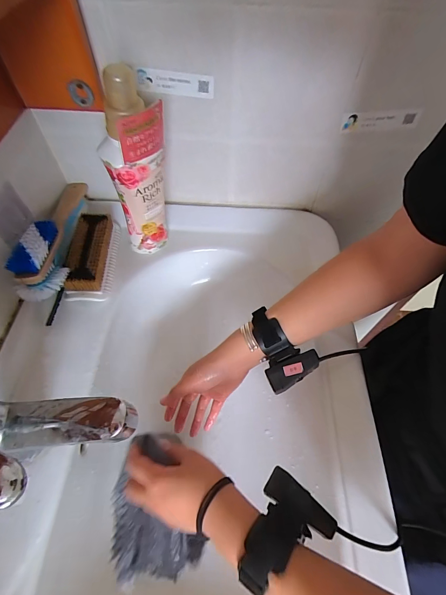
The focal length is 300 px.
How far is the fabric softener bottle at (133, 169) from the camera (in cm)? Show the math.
Edges: (128, 64), (134, 250)
Actual size across the view ~ 25.3 cm
Size in the image = sqrt((134 - 128)**2 + (250 - 64)**2) = 186 px
Depth = focal length * actual size / size in the image = 300 * 25.3 / 186 = 40.8 cm
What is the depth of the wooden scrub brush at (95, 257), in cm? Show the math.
Edges: (99, 214), (85, 300)
Actual size across the view ~ 13.9 cm
Size in the image = sqrt((99 - 85)**2 + (300 - 214)**2) = 87 px
Depth = focal length * actual size / size in the image = 300 * 13.9 / 87 = 47.9 cm
